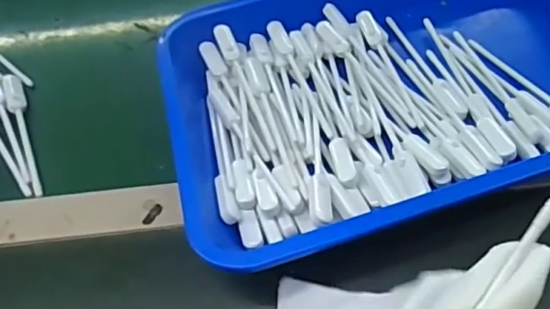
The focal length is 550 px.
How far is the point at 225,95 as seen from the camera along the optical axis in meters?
0.47

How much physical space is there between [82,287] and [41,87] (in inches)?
8.80

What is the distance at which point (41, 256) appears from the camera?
0.44m

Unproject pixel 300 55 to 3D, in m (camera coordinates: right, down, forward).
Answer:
(0.025, -0.085, 0.487)

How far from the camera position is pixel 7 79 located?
564 mm

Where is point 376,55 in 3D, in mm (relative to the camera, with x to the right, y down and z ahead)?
(90, -86, 475)

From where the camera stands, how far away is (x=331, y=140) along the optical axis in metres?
0.42

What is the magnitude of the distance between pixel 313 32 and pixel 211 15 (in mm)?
89

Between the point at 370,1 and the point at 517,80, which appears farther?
the point at 370,1

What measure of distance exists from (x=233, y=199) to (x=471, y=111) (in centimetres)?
19.5

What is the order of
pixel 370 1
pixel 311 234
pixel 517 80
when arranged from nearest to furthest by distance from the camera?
pixel 311 234 < pixel 517 80 < pixel 370 1

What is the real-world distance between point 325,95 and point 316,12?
10.1 cm

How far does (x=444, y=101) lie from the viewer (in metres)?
0.43

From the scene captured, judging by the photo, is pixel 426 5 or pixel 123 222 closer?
pixel 123 222

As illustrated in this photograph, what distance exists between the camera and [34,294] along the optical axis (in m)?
0.42

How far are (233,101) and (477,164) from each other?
202mm

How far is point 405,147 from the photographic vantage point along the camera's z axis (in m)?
0.41

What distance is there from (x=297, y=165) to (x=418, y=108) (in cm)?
10.7

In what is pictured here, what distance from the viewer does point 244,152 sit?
0.43m

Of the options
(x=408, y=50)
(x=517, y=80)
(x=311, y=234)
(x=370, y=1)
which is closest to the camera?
(x=311, y=234)

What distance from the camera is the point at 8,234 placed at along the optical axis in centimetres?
45.9

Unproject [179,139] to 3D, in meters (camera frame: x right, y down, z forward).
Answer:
(-0.066, -0.010, 0.422)

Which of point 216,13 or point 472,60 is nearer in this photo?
point 472,60
